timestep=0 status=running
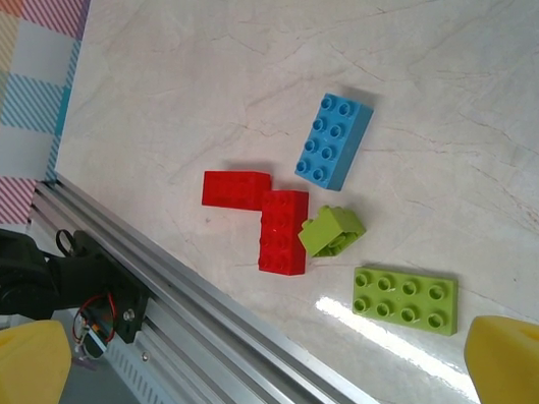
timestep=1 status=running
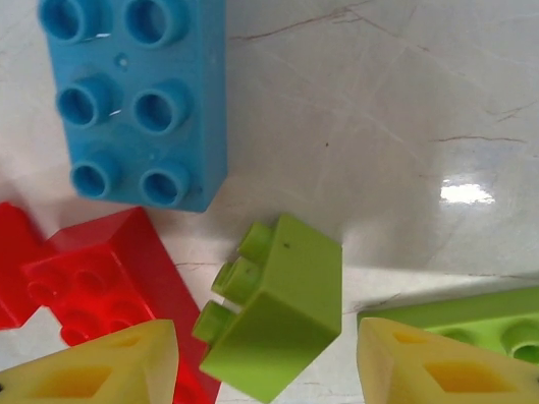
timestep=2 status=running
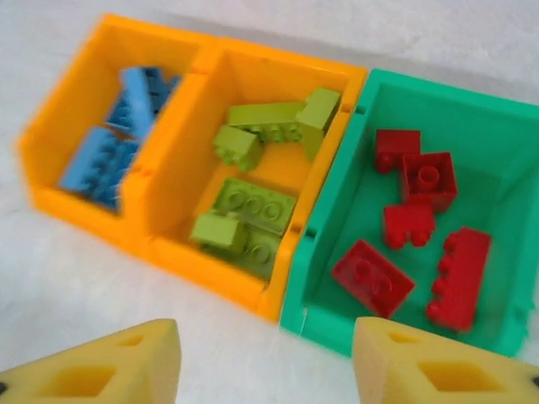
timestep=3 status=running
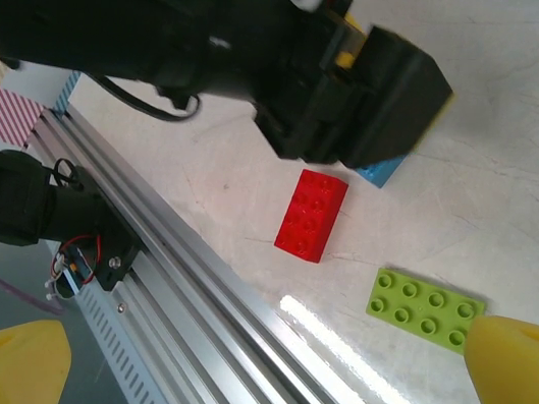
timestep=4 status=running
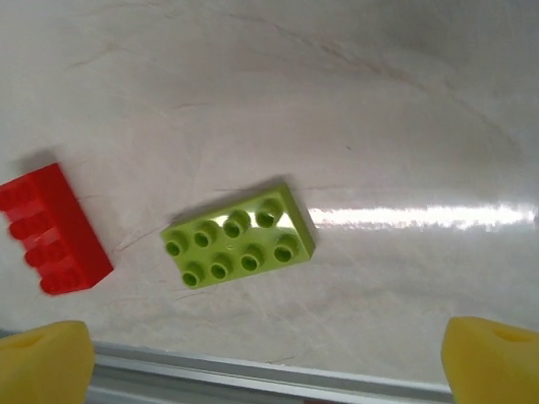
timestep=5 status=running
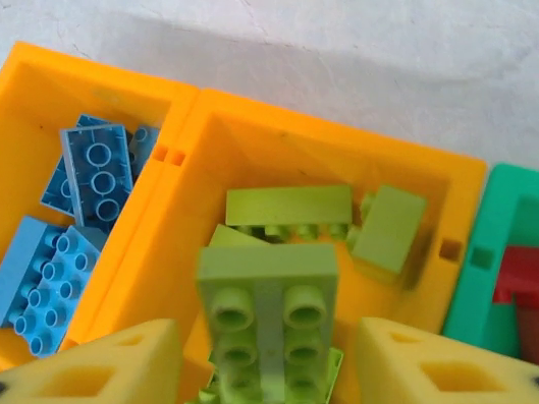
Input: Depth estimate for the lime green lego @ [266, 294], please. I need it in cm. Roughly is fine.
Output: It's 9cm away.
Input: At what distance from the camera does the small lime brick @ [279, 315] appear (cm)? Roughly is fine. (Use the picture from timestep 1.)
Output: Roughly 8cm from the viewpoint.
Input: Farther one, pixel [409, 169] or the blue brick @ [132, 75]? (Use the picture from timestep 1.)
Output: Looks like pixel [409, 169].
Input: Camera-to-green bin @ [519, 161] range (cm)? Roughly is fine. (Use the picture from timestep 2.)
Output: I'd say 27cm.
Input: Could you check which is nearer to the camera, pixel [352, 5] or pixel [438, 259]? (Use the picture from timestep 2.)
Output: Should be pixel [438, 259].
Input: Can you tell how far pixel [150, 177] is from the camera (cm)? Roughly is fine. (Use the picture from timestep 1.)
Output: About 8cm from the camera.
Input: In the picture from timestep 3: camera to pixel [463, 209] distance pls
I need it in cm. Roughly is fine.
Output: Pixel [463, 209] sits about 25cm away.
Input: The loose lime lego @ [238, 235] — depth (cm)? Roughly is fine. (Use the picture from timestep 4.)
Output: The camera is 16cm from the loose lime lego @ [238, 235].
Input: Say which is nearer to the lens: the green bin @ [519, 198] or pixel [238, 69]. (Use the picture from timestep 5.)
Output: It's the green bin @ [519, 198].
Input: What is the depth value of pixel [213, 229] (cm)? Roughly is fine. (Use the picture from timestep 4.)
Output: Estimated at 17cm.
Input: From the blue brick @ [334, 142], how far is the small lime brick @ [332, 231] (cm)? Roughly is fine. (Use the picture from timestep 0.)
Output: Looks like 6cm.
